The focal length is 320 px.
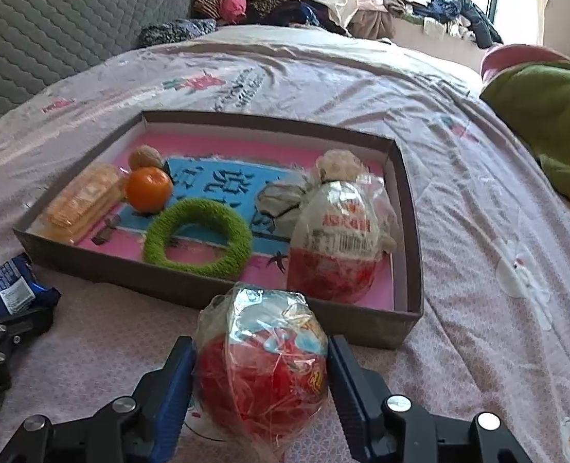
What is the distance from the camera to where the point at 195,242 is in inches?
8.84

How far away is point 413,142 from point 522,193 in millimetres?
166

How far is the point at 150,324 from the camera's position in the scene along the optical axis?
0.17 metres

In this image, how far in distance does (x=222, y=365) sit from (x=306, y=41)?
1.22m

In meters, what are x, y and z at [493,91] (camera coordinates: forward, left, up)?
(0.540, -0.464, 0.322)

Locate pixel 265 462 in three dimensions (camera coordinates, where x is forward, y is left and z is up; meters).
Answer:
(0.090, 0.006, -0.081)

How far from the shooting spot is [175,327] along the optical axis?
0.556 feet

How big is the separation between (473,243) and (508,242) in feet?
0.16

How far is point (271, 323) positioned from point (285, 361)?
1.4 cm

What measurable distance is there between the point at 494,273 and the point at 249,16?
1.80 m

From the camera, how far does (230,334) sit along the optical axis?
0.307ft

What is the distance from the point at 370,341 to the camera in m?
0.17

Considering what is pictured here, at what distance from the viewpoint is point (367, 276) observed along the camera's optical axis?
16.5 cm

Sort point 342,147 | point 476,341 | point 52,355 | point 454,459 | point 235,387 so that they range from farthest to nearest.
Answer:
point 342,147, point 476,341, point 52,355, point 235,387, point 454,459

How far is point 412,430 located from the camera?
61 millimetres

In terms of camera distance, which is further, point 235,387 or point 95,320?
point 95,320

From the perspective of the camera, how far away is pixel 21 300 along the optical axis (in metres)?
0.15

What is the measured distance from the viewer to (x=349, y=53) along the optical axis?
0.92 m

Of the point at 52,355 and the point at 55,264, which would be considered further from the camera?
the point at 55,264

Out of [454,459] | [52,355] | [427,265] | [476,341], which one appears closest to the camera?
[454,459]

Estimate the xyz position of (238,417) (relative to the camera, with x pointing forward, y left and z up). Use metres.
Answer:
(0.085, 0.014, -0.058)

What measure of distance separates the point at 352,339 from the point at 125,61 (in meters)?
0.85

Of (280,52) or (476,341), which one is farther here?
(280,52)
